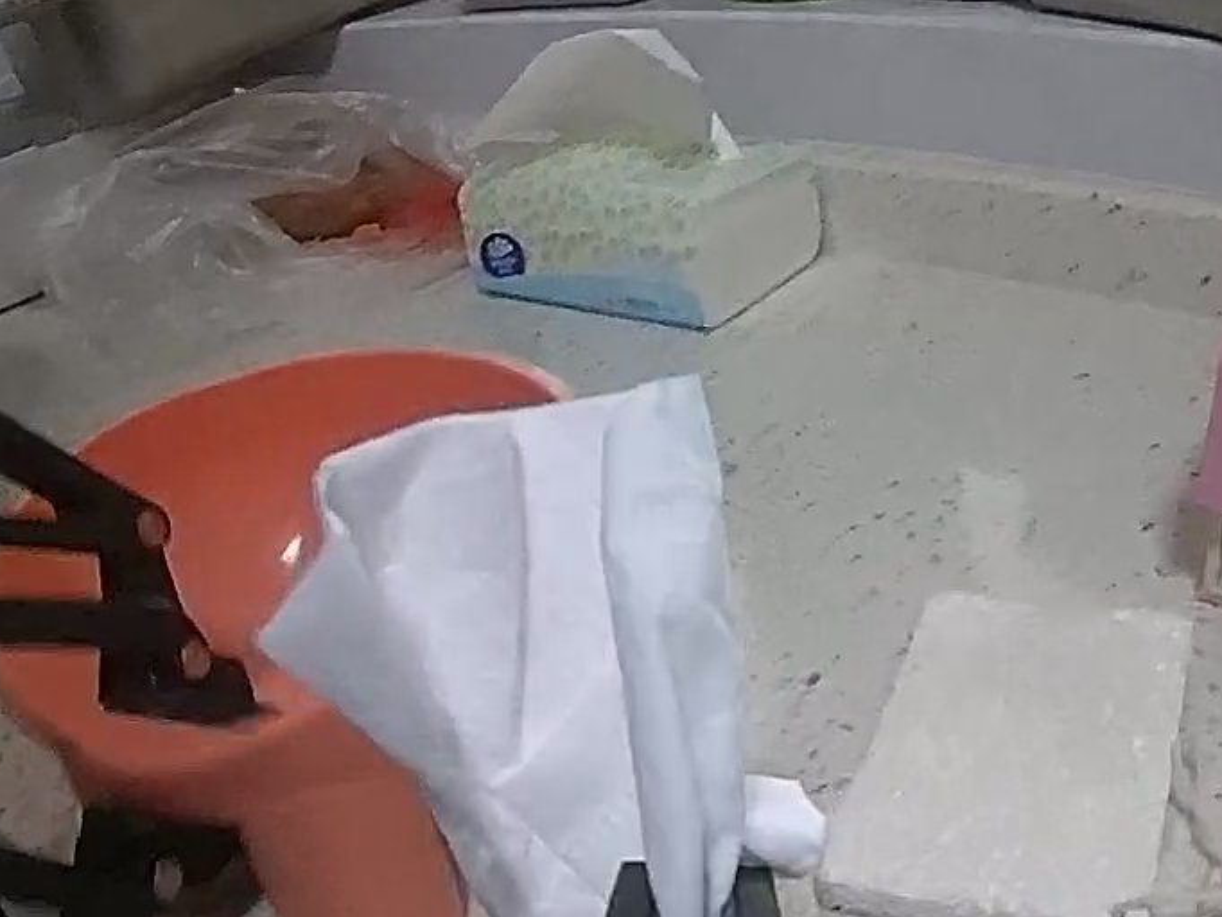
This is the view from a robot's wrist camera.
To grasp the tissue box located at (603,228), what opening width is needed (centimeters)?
About 6.7 centimeters, judging by the image.
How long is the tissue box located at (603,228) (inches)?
Around 5.9 inches, longest side.
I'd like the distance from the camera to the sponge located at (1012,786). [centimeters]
27.8 centimeters from the camera.
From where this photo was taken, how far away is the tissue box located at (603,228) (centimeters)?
I'd estimate 51.2 centimeters.
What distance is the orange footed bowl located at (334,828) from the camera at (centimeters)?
The camera is 23.6 centimeters from the orange footed bowl located at (334,828).
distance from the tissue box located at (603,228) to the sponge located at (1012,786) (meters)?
Just about 0.314 meters.
